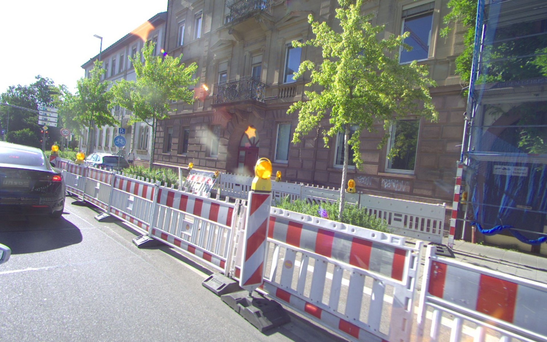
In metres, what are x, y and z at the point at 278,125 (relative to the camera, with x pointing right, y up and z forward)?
(0.18, 2.45, 13.51)

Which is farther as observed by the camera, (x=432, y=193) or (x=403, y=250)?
(x=432, y=193)

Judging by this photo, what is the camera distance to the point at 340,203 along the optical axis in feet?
24.1

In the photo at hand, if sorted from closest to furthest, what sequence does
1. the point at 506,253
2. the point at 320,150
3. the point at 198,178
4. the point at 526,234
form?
the point at 526,234 < the point at 506,253 < the point at 320,150 < the point at 198,178

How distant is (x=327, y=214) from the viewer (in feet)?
21.7

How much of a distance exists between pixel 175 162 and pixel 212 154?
415cm

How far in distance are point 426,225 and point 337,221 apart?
149 inches

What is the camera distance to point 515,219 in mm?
6199

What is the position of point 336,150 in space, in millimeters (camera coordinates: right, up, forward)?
(2502, 1083, 11379)

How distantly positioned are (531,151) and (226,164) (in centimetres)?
1264

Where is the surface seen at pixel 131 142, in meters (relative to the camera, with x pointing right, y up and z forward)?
(-13.18, 3.17, 25.85)

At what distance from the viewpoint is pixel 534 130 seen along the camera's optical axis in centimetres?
705

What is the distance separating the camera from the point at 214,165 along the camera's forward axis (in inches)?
652

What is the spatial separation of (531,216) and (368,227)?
3380mm

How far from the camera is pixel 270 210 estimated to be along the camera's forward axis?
3.30 meters

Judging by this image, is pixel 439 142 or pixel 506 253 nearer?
pixel 506 253

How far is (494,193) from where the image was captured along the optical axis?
6.44 meters

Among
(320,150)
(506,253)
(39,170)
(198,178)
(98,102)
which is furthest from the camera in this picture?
(98,102)

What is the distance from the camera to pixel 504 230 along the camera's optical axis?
6291 mm

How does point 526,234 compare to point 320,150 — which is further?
point 320,150

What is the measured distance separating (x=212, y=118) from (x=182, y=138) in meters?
4.06

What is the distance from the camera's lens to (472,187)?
8055 millimetres

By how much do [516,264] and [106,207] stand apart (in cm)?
948
